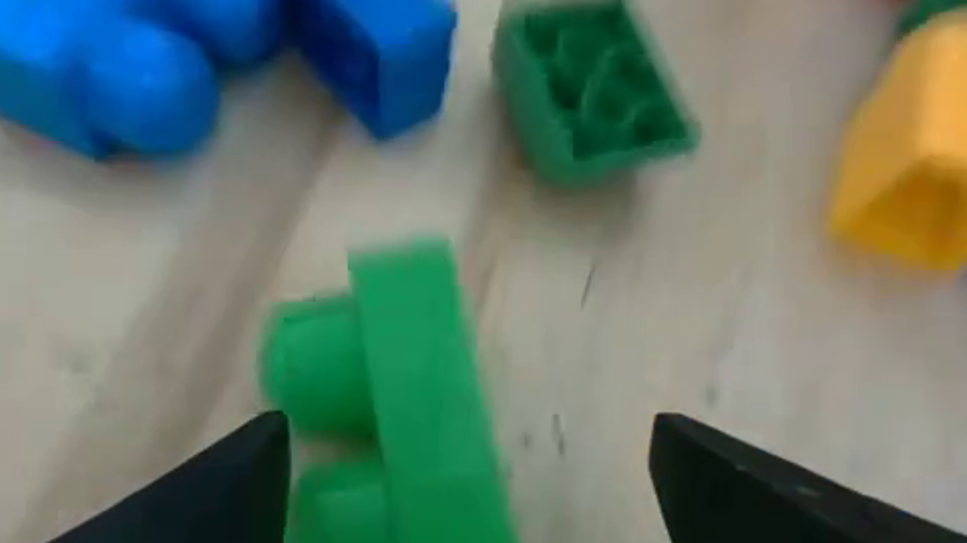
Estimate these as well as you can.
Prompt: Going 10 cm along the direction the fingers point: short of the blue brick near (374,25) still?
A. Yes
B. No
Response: B. No

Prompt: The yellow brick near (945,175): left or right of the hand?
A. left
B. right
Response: B. right

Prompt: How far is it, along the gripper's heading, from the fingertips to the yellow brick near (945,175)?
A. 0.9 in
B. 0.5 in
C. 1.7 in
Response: C. 1.7 in

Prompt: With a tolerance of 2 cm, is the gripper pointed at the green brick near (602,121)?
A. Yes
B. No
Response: B. No

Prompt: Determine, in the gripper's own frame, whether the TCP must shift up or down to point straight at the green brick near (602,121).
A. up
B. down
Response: A. up

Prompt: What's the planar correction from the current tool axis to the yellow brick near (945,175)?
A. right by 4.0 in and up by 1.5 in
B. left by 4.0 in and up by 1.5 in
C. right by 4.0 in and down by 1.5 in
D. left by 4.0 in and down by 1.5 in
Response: A. right by 4.0 in and up by 1.5 in

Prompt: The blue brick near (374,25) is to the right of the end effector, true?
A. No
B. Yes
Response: A. No

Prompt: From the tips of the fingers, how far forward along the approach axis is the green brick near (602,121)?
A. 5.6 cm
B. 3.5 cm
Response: A. 5.6 cm

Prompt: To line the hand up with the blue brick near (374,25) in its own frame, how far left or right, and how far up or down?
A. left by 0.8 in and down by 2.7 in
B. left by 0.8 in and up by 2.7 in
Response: B. left by 0.8 in and up by 2.7 in

